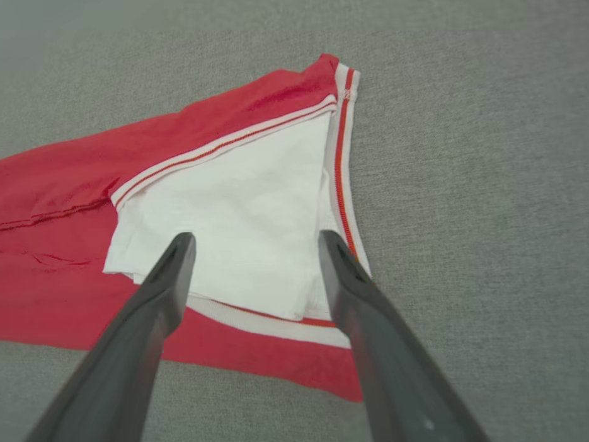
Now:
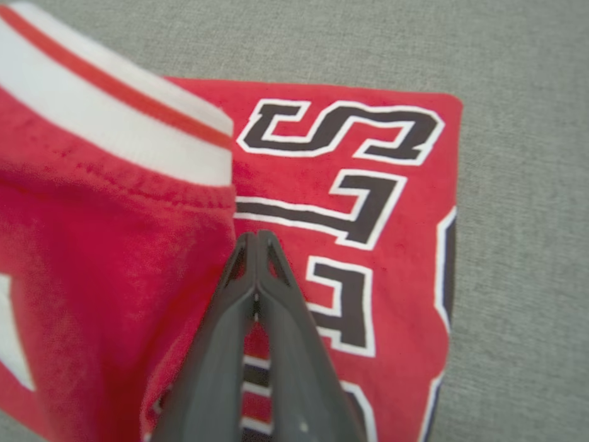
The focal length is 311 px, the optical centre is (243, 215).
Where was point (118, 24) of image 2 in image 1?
[52, 112]
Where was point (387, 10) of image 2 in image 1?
[193, 34]
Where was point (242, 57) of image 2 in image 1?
[119, 102]
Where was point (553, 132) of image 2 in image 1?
[288, 66]
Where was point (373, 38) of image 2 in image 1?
[186, 57]
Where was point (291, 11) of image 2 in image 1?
[141, 61]
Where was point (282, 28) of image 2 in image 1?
[137, 74]
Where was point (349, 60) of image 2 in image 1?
[174, 77]
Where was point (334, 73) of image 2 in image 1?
[167, 89]
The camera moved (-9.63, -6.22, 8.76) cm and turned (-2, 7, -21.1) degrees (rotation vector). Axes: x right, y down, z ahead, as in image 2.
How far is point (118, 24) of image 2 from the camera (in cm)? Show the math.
In image 1: (52, 112)
Lens distortion: small
Corrected for the turn = (52, 112) rotated by (2, -7, 21.1) degrees = (51, 16)
Disparity in x = 51 − 118 = -67 px
Pixels from centre = 51 − 243 = -192 px
Depth = (focal length × move right − pixels from centre × move ahead) / disparity = (311 × (-9.63) − (-192) × 8.76) / (-67) = (-2994.93 − (-1681.92)) / (-67) = -1313.01 / (-67) = 19.6 cm
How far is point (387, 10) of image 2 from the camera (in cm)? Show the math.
In image 1: (193, 34)
Lens distortion: small
Corrected for the turn = (193, 34) rotated by (2, -7, 21.1) degrees = (226, 3)
Disparity in x = 226 − 387 = -161 px
Pixels from centre = 226 − 243 = -17 px
Depth = (focal length × move right − pixels from centre × move ahead) / disparity = (311 × (-9.63) − (-17) × 8.76) / (-161) = (-2994.93 − (-148.92)) / (-161) = -2846.01 / (-161) = 17.7 cm
